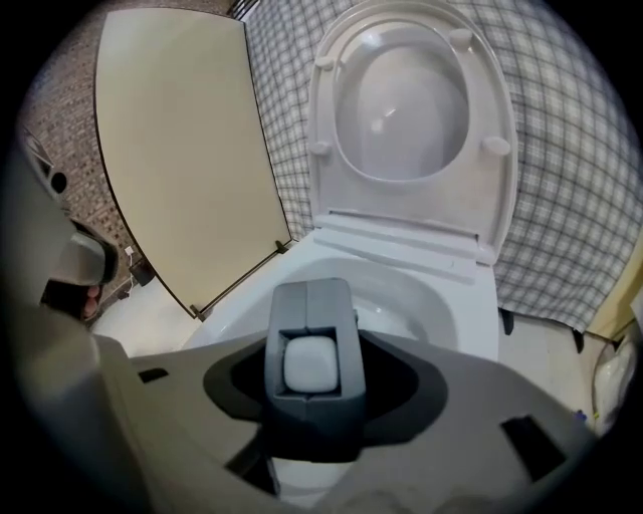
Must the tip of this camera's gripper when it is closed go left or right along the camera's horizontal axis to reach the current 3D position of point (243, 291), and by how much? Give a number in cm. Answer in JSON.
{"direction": "left", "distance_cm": 12.7}

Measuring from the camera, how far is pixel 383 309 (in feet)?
0.980

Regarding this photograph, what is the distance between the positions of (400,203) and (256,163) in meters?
0.936

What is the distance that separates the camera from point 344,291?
86 millimetres

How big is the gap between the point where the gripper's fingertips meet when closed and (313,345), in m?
0.038

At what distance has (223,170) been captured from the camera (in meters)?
0.679

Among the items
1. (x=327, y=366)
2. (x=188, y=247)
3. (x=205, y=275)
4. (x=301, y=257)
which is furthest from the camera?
(x=205, y=275)

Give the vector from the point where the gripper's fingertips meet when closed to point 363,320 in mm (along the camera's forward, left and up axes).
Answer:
(209, -96, -93)

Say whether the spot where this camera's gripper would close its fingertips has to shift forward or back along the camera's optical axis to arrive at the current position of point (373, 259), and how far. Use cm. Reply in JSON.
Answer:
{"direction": "forward", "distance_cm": 14.7}

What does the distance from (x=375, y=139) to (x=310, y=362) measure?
0.360 meters

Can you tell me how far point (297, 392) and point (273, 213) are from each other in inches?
42.34

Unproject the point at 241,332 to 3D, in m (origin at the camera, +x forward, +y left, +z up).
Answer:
(0.193, 0.120, -0.115)

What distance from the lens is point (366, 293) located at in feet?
0.995

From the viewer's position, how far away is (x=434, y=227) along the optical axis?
0.729 feet

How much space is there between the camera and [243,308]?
0.670ft

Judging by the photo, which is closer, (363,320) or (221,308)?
(221,308)

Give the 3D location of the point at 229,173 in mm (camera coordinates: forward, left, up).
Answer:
(712, 527, 463)

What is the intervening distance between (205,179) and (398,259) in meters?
0.918

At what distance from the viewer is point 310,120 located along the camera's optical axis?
25.7 cm

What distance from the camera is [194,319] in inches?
26.20

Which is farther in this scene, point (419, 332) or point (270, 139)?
point (270, 139)

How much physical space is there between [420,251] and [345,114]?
0.299m

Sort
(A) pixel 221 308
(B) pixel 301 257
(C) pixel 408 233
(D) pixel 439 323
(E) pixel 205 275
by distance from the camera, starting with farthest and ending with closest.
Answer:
(E) pixel 205 275
(B) pixel 301 257
(C) pixel 408 233
(A) pixel 221 308
(D) pixel 439 323

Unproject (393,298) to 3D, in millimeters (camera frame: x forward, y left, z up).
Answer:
(258, -129, -80)

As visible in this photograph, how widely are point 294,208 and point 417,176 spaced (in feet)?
2.671

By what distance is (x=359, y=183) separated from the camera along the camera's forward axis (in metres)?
0.265

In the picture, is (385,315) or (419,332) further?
(385,315)
